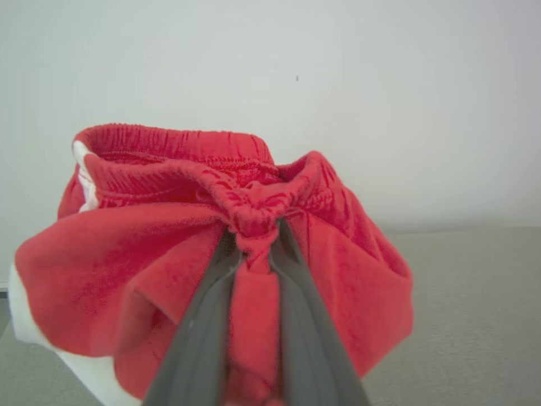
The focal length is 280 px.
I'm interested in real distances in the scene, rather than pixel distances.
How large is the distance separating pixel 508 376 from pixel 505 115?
485 mm

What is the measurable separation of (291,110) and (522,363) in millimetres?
499

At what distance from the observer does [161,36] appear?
0.368 metres

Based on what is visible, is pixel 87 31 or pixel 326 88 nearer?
pixel 87 31

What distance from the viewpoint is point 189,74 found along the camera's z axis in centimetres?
40.4

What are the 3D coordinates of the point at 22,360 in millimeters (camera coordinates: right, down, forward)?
(-325, 206, 312)

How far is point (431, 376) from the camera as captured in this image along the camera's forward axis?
0.343 metres

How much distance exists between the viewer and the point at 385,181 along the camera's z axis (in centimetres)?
61.8

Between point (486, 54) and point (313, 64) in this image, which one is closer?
point (313, 64)

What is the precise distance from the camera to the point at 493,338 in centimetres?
39.1

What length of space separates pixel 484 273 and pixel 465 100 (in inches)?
12.57

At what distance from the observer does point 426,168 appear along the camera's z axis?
61.8 cm

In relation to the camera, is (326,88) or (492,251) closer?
(326,88)

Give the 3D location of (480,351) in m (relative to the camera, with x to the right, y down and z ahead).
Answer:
(0.291, 0.205, 0.375)

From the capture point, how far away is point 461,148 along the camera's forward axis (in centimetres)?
60.2

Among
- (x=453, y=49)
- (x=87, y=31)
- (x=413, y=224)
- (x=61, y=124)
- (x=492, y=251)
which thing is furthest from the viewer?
(x=413, y=224)

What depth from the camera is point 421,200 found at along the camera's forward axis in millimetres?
679

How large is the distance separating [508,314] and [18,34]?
806 millimetres

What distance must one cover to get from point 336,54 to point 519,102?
40.7 centimetres

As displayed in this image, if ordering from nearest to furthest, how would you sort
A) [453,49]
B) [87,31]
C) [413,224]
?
1. [87,31]
2. [453,49]
3. [413,224]

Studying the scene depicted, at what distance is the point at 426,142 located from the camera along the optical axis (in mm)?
574

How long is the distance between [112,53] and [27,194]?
30.5 centimetres

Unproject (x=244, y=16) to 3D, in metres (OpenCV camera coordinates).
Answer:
(-0.036, -0.256, 0.378)
